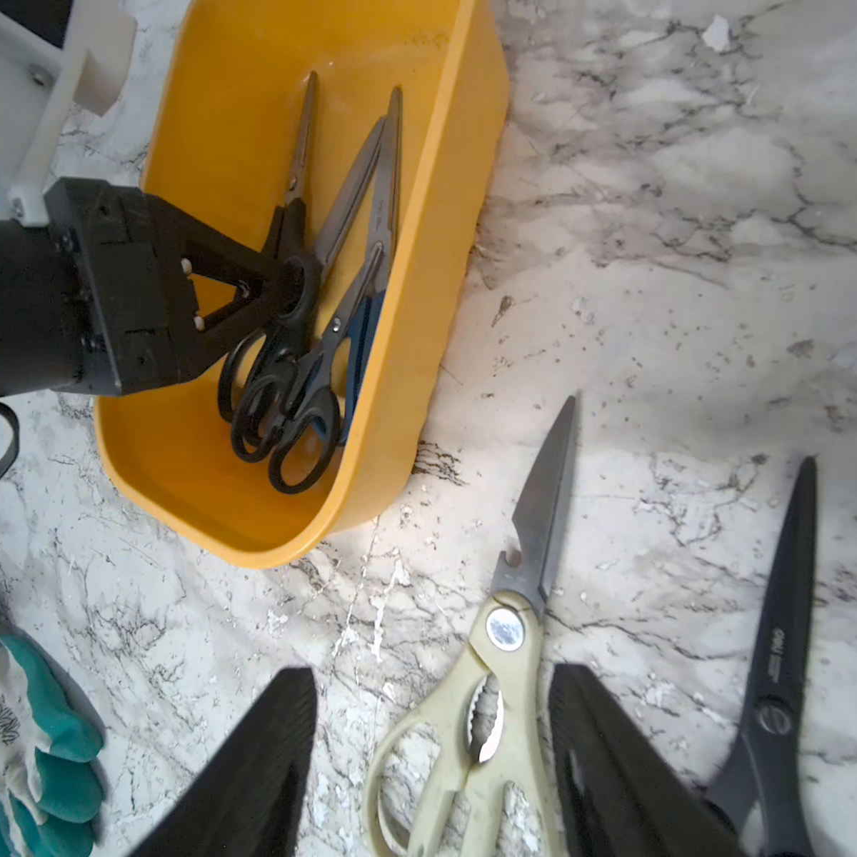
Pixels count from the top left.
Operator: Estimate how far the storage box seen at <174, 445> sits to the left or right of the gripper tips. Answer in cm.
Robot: left: 12 cm
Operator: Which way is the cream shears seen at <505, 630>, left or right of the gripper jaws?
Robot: right
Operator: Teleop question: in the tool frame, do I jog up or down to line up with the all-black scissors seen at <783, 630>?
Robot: down
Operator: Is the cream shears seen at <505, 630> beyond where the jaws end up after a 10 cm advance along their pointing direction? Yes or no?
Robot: no
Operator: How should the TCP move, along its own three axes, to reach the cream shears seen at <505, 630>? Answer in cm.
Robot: right: 3 cm, then down: 6 cm, then forward: 7 cm
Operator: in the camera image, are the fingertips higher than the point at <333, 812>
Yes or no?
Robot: yes
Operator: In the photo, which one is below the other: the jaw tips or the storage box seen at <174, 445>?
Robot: the jaw tips
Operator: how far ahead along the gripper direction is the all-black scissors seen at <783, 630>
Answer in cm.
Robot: 4 cm
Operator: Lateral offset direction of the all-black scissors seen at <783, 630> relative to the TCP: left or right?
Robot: right
